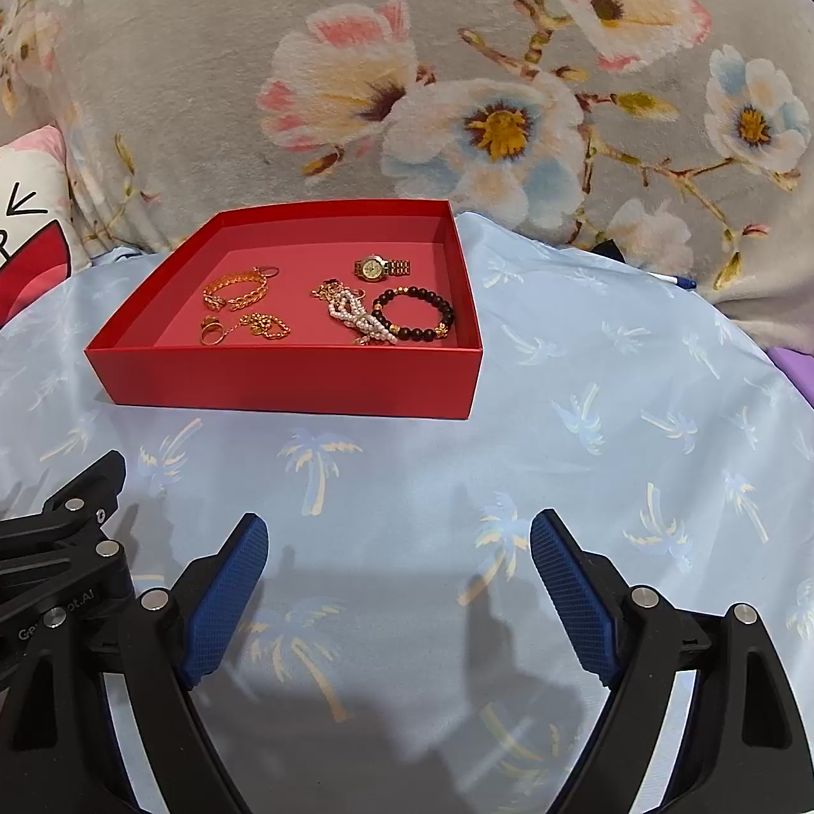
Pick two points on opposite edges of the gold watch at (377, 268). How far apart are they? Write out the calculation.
Actual size ≈ 4.8 cm
Opposite edges: (354, 268), (410, 268)
Apparent size = 410 - 354 = 56 px
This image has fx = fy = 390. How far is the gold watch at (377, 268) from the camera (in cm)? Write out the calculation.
Distance from the camera = focal length * actual size / apparent size = 390 * 4.8 / 56 = 33.4 cm
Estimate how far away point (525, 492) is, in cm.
18.3
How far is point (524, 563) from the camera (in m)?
0.154
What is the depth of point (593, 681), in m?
0.111
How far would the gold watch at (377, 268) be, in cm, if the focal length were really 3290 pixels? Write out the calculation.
Distance from the camera = focal length * actual size / apparent size = 3290 * 4.8 / 56 = 282.0 cm
